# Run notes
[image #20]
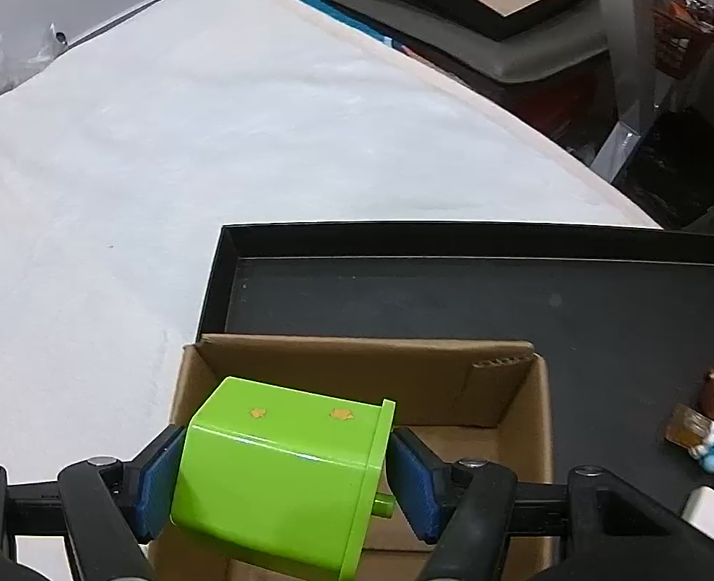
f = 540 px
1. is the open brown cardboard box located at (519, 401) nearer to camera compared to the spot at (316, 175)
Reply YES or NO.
YES
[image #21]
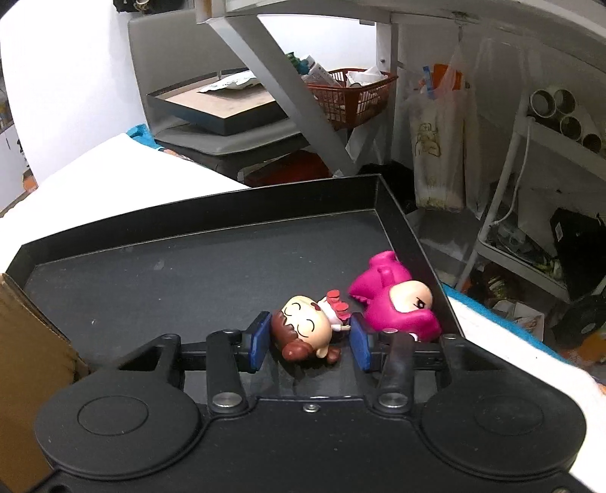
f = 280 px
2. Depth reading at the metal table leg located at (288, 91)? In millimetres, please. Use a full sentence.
The scene depth at the metal table leg located at (288, 91) is 354 mm.
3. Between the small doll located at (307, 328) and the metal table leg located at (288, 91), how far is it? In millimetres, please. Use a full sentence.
The real-world distance between the metal table leg located at (288, 91) and the small doll located at (307, 328) is approximately 350 mm.
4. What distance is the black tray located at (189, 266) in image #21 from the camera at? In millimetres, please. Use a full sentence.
The distance from the camera to the black tray located at (189, 266) in image #21 is 205 mm.
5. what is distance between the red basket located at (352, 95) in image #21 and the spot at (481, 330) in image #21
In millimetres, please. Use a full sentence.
A straight line from the red basket located at (352, 95) in image #21 to the spot at (481, 330) in image #21 would be 402 mm long.
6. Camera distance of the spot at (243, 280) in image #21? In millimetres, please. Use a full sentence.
Looking through the camera, the spot at (243, 280) in image #21 is about 193 mm away.
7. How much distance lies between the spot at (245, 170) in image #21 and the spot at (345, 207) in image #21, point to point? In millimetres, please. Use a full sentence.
The spot at (245, 170) in image #21 and the spot at (345, 207) in image #21 are 308 mm apart.
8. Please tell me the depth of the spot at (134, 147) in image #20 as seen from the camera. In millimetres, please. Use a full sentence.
From where the picture was taken, the spot at (134, 147) in image #20 is about 443 mm away.
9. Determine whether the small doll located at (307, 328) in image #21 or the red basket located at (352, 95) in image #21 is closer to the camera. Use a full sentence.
From the camera's viewpoint, the closer of the small doll located at (307, 328) in image #21 and the red basket located at (352, 95) in image #21 is the small doll.
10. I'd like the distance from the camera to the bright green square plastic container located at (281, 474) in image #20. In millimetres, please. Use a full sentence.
The distance from the camera to the bright green square plastic container located at (281, 474) in image #20 comes out to 109 mm.
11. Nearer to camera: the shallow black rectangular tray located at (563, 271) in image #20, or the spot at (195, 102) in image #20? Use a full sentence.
When the shallow black rectangular tray located at (563, 271) in image #20 and the spot at (195, 102) in image #20 are compared by distance to the camera, the closer is the shallow black rectangular tray located at (563, 271) in image #20.
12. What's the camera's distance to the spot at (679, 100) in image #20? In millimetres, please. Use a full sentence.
The distance from the camera to the spot at (679, 100) in image #20 comes out to 716 mm.
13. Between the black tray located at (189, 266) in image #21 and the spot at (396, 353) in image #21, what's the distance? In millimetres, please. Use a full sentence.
As the crow flies, the black tray located at (189, 266) in image #21 to the spot at (396, 353) in image #21 is 175 mm.
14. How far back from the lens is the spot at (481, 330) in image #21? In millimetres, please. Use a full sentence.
The spot at (481, 330) in image #21 sits 143 mm from the camera.
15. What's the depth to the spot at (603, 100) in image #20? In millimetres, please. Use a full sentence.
Seen from the camera, the spot at (603, 100) in image #20 lies at a depth of 756 mm.
